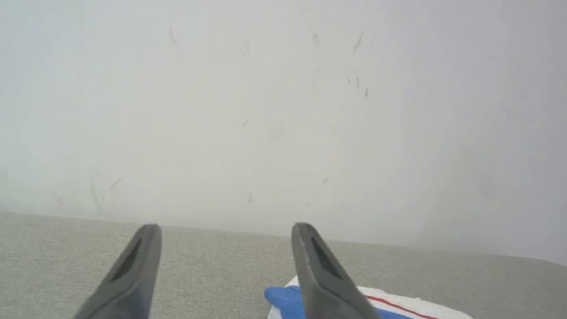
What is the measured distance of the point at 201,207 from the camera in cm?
56.4

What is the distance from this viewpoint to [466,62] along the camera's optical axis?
566 mm

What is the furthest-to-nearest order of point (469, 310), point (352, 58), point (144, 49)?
point (352, 58) → point (144, 49) → point (469, 310)

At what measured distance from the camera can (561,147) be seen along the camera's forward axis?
2.182 ft

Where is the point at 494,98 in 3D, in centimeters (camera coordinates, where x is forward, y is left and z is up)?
(60.0, -34.1, 9.8)

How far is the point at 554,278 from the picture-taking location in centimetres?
50.3

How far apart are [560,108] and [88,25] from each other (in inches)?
30.19

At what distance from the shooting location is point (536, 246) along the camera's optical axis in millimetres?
745

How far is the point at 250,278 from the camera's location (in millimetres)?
338

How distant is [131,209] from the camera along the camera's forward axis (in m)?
0.54

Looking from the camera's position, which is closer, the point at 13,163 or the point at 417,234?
the point at 13,163

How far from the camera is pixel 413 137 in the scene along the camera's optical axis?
1.951ft

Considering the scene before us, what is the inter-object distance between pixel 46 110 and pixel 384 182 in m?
0.56

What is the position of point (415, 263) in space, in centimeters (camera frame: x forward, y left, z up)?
(45.0, -16.8, -13.4)

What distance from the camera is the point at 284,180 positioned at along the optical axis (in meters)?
0.58

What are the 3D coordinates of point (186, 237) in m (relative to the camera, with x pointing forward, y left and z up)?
(0.395, 0.117, -0.095)

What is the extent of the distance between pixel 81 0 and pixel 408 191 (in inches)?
23.31

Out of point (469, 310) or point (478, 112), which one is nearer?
point (469, 310)

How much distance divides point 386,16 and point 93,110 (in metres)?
0.45

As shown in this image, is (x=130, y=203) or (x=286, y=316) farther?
(x=130, y=203)

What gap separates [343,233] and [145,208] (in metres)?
0.36

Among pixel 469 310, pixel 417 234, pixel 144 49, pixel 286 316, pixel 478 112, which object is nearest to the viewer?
pixel 286 316

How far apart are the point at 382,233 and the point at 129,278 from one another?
0.63m
